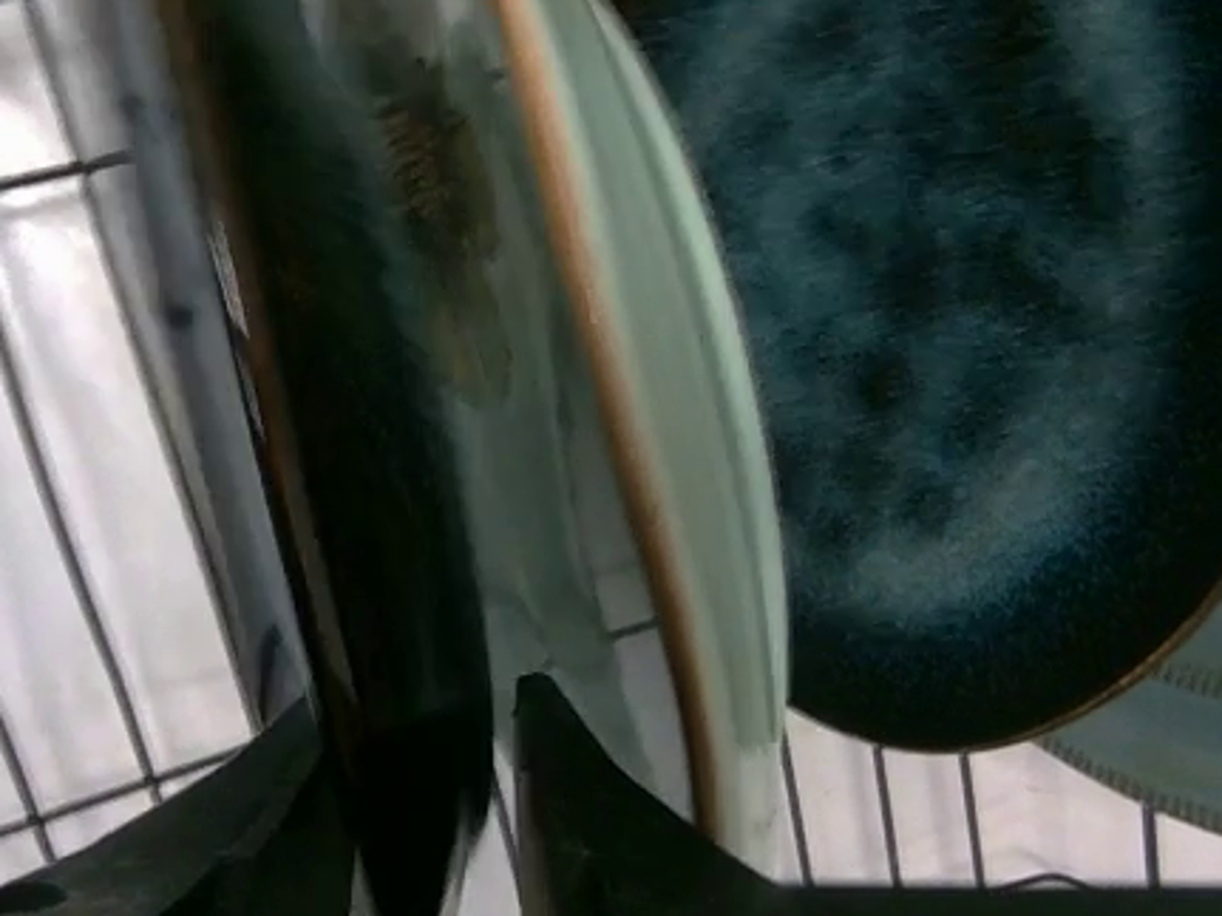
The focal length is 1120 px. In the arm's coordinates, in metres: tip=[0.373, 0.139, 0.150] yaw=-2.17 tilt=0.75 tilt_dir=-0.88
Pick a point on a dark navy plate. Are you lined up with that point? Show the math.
Dark navy plate: at (1016, 129)
Going straight down, the gripper lands at: (434, 696)
Offset right in the image ~ 0.099 m
Offset up in the image ~ 0.082 m
Image right, in the arm's axes = (cos(yaw), sin(yaw)) = (cos(-2.17), sin(-2.17)) = (-0.564, -0.826)
Image up, in the arm's axes = (-sin(yaw), cos(yaw)) = (0.826, -0.564)
Move = offset right * image right + offset up * image up = 0.099 * (-0.564, -0.826) + 0.082 * (0.826, -0.564) = (0.012, -0.128) m
Target = tip + move = (0.373, 0.139) + (0.012, -0.128) = (0.385, 0.011) m
Length of the move = sqrt(0.012**2 + (-0.128)**2) = 0.129 m
Lined up (within 0.02 m)? 0.129 >= 0.02, so no
